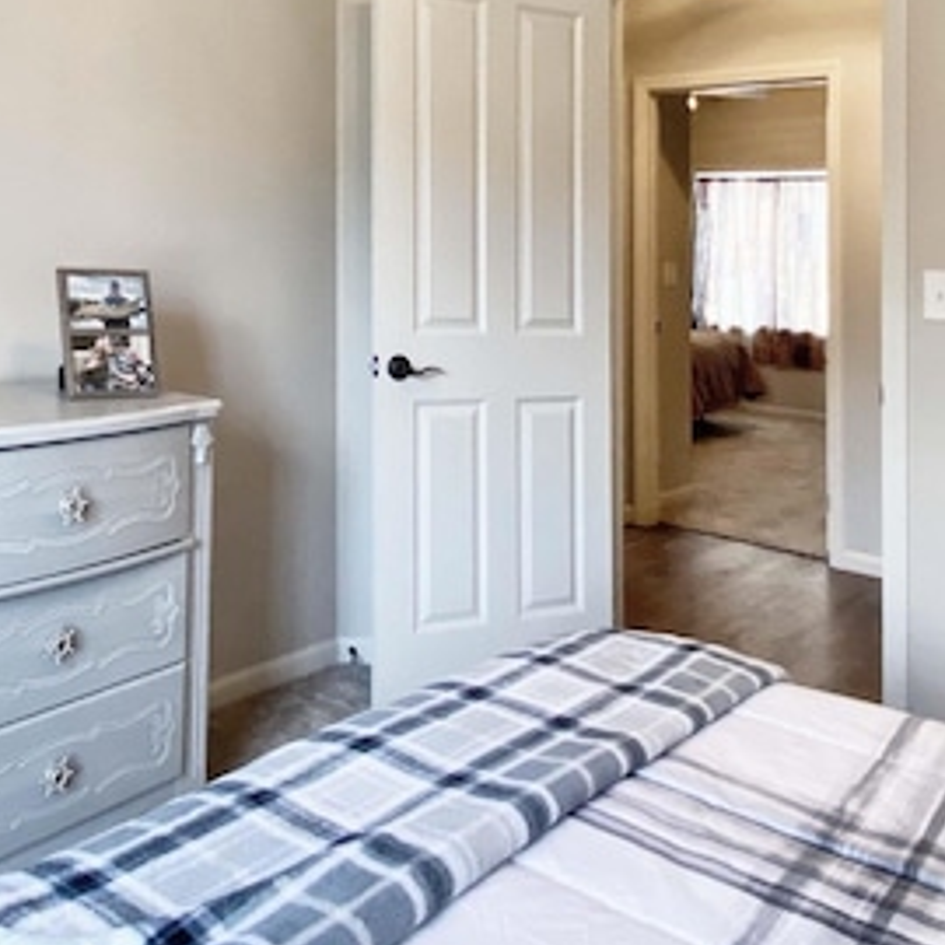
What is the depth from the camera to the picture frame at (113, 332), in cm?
241.8
